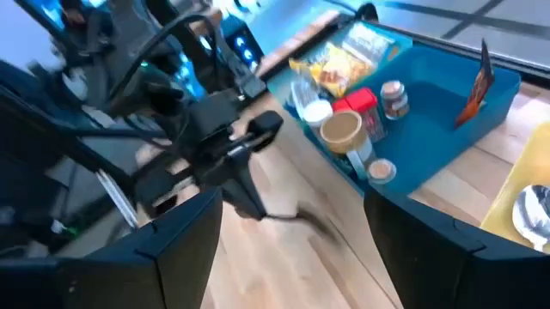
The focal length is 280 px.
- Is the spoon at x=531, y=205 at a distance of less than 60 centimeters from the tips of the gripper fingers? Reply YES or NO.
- YES.
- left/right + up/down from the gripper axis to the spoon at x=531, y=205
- 27.3 centimeters right, 10.6 centimeters down.
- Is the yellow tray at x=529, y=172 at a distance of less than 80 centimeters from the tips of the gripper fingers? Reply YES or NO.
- YES.
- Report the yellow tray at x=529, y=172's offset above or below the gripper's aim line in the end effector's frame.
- 8.6 centimeters down.
